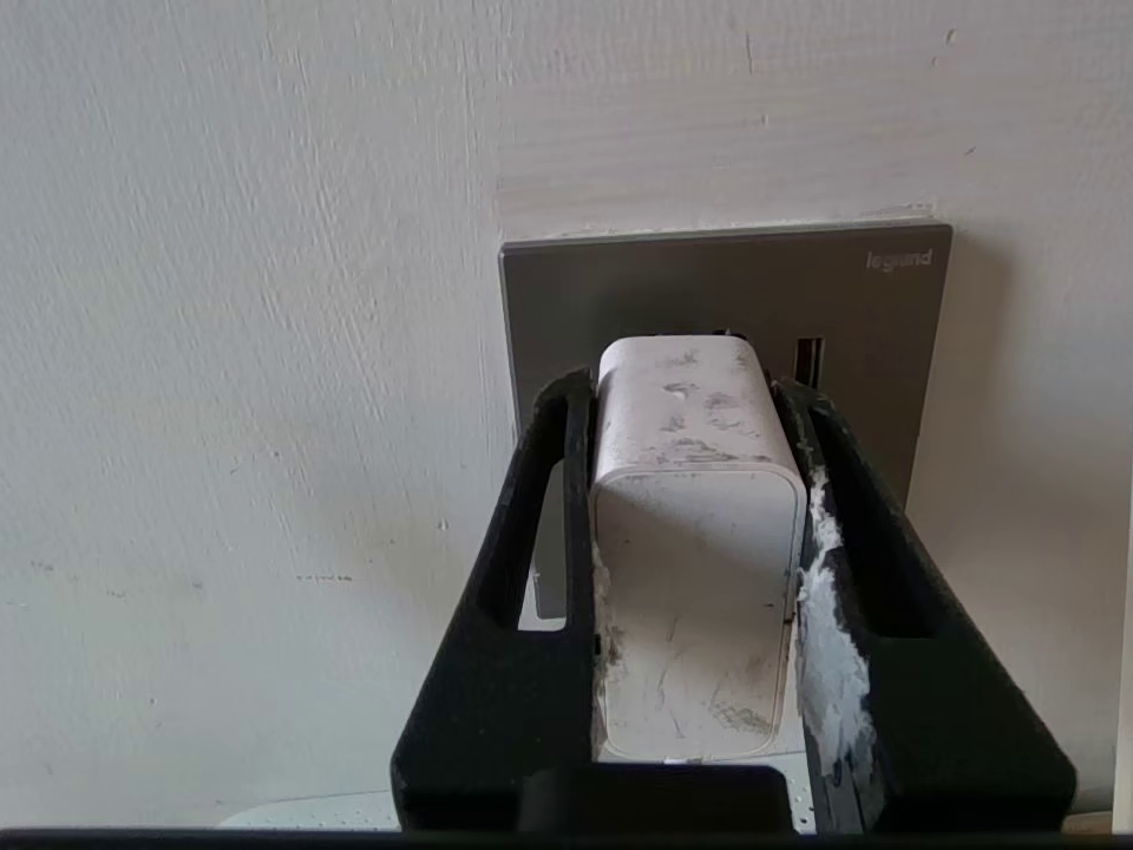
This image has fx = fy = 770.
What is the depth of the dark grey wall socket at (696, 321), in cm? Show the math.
Actual span ≈ 8.7 cm
Edge pixels: (504, 288), (929, 362)
Span in pixels = √((929 − 504)² + (362 − 288)²) = 431 px
Depth = focal length × actual span ÷ span in pixels = 770 × 8.7 ÷ 431 = 15.5 cm
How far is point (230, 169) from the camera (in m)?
0.137
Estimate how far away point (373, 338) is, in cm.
15.3
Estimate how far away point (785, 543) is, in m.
0.098
